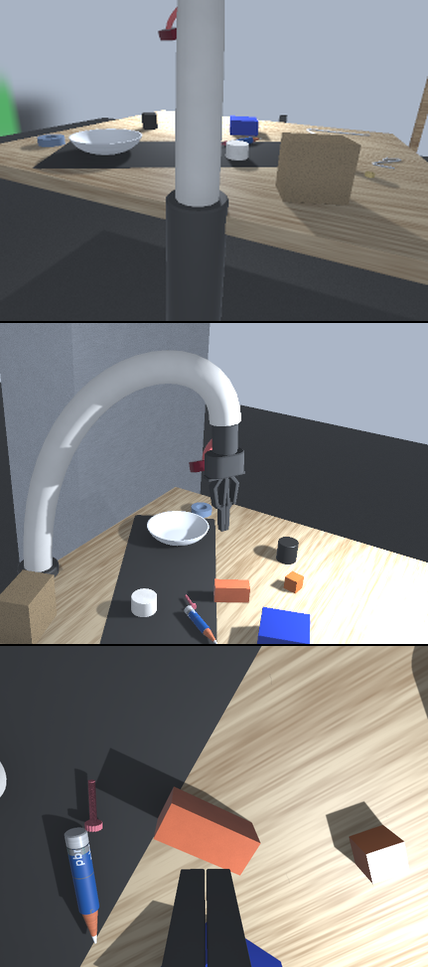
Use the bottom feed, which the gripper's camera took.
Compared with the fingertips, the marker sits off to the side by 0.104 m to the left.
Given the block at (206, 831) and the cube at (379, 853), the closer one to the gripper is the block.
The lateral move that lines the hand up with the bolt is 0.092 m to the left.
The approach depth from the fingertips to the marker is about 0.135 m.
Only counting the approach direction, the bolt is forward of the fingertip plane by 0.141 m.
